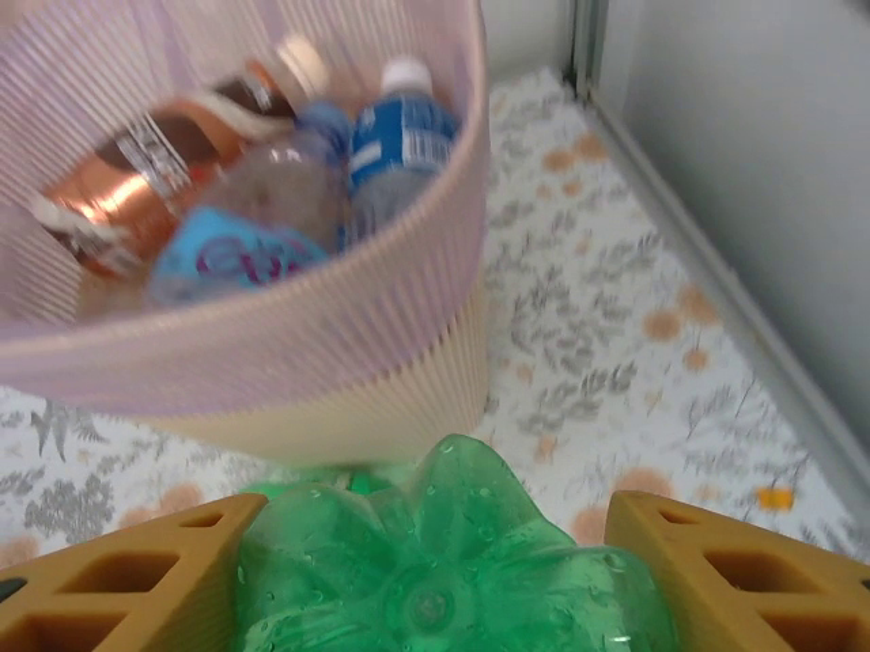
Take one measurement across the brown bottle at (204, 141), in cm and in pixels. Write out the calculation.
Physical size ≈ 16.2 cm
Edge pixels: (68, 249), (316, 53)
Size in pixels = sqrt((316 - 68)^2 + (249 - 53)^2) = 316 px
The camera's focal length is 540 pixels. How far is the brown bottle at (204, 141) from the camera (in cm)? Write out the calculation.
Depth = focal length * physical size / size in pixels = 540 * 16.2 / 316 = 27.7 cm
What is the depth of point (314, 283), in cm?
15.0
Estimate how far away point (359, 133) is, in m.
0.28
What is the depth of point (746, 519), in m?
0.37
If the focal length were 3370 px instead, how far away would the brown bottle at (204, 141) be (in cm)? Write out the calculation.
Depth = focal length * physical size / size in pixels = 3370 * 16.2 / 316 = 172.8 cm
